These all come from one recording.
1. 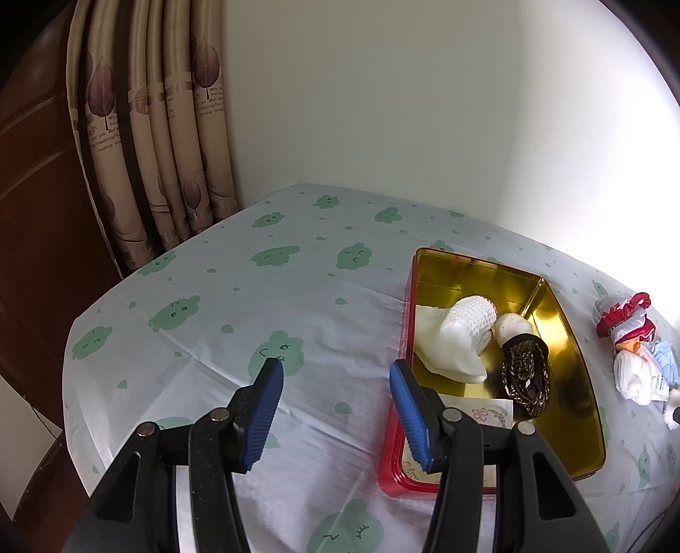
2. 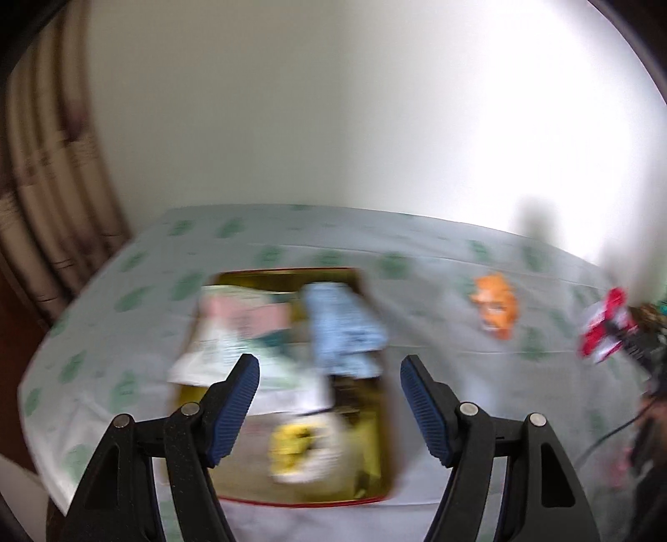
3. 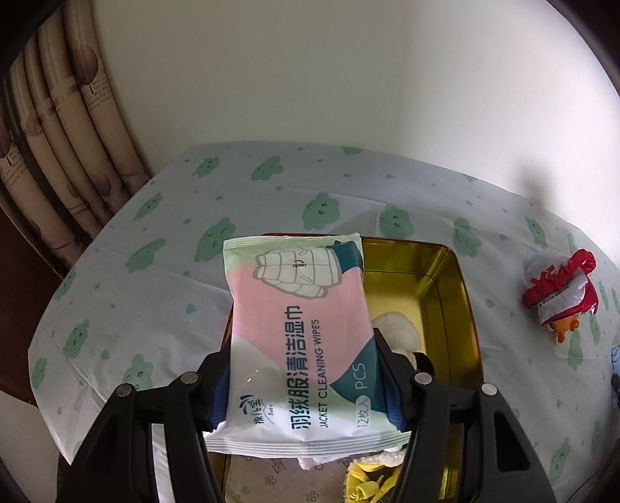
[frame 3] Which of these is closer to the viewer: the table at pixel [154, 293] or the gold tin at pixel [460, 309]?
the gold tin
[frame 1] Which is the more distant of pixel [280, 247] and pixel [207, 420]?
pixel [280, 247]
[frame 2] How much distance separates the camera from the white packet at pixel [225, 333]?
17.9 cm
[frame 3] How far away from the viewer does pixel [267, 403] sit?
7.8 cm
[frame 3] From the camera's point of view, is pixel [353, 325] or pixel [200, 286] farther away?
pixel [200, 286]
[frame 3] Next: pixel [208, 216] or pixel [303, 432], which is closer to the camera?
pixel [303, 432]
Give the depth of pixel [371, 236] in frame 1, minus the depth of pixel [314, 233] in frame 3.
12.3 cm
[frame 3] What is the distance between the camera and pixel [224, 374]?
8.1 cm
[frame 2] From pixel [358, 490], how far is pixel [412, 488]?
4.9 cm
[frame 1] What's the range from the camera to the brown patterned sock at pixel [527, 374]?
17.5 cm
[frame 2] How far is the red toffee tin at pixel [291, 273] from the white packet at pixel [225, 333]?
12.8 cm
